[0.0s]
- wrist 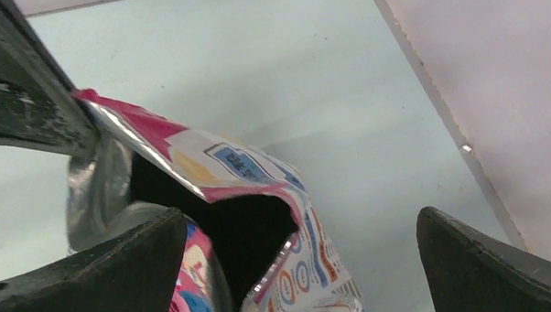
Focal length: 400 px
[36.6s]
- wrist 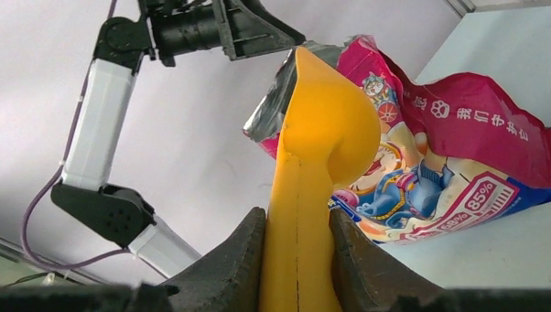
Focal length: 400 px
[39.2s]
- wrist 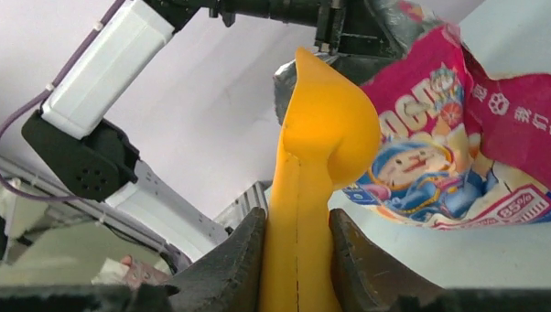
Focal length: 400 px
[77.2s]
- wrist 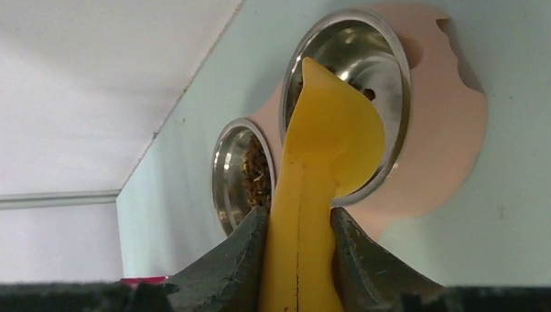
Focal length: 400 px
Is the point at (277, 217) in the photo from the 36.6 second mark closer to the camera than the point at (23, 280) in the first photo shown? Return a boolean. false
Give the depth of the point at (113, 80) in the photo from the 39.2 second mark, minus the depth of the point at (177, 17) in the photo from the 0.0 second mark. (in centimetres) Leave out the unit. -9.7
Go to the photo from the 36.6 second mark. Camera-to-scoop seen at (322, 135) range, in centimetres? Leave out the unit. 16.6
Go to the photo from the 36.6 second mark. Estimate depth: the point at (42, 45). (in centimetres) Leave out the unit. 79.7
